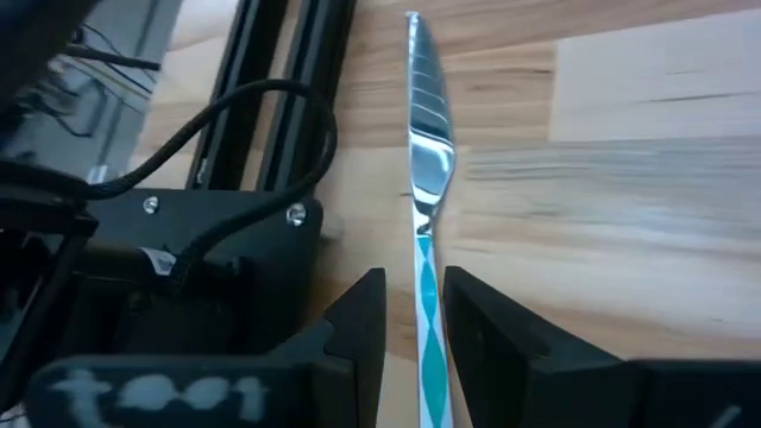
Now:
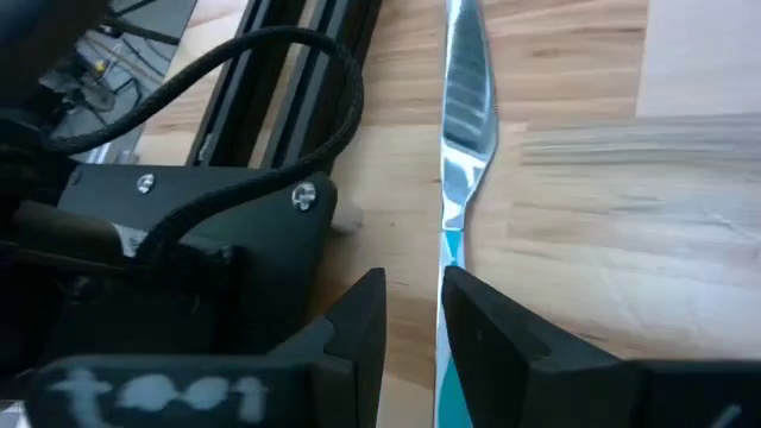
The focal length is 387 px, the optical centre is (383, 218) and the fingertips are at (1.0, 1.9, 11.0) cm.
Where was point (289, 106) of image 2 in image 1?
[275, 136]
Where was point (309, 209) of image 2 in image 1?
[301, 225]
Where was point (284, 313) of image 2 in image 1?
[289, 308]
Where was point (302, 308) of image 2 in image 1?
[304, 304]
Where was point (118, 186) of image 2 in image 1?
[126, 208]
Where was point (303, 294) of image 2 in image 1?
[302, 293]
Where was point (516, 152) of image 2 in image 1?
[462, 170]
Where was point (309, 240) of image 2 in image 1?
[304, 249]
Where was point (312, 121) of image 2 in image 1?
[296, 149]
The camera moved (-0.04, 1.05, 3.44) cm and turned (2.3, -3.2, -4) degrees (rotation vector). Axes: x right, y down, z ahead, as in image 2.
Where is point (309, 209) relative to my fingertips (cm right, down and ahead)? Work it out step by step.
Same point in image 1: (301, 225)
Lens distortion: small
Without the rotation = (301, 225) rotated by (-2.3, 3.2, 4) degrees = (322, 235)
Shift in y = 235 - 209 = 26 px
Pixels from centre = 235 - 218 = 17 px
Depth = (focal length * move down - pixels from centre * move ahead) / shift = (387 * 1.05 - 17 * 3.44) / 26 = (406.35 - 58.48) / 26 = 347.87 / 26 = 13.4 cm
Right of the camera = (x - centre x) * depth / focal length = (309 - 383) * 13.4 / 387 = -2.6 cm
Down from the camera = (y - centre y) * depth / focal length = (209 - 218) * 13.4 / 387 = -0.3 cm
Offset = (right, down, depth) - fingertips = (-2.6, -0.3, 13.4) - (1.0, 1.9, 11.0) = (-3.6, -2.2, 2.4) cm
Would closing now pinch that exact spot? no
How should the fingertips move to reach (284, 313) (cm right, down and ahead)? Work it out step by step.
Same point in image 1: (289, 308)
Lens distortion: small
Without the rotation = (289, 308) rotated by (-2.3, 3.2, 4) degrees = (304, 317)
Shift in x = 304 - 284 = 20 px
Pixels from centre = 304 - 383 = -79 px
Depth = (focal length * move right - pixels from centre * move ahead) / shift = (387 * (-0.04) - (-79) * 3.44) / 20 = (-15.48 - (-271.76)) / 20 = 256.28 / 20 = 12.8 cm
Right of the camera = (x - centre x) * depth / focal length = (284 - 383) * 12.8 / 387 = -3.3 cm
Down from the camera = (y - centre y) * depth / focal length = (313 - 218) * 12.8 / 387 = 3.1 cm
Offset = (right, down, depth) - fingertips = (-3.3, 3.1, 12.8) - (1.0, 1.9, 11.0) = (-4.3, 1.2, 1.8) cm
Would closing now pinch that exact spot? maybe
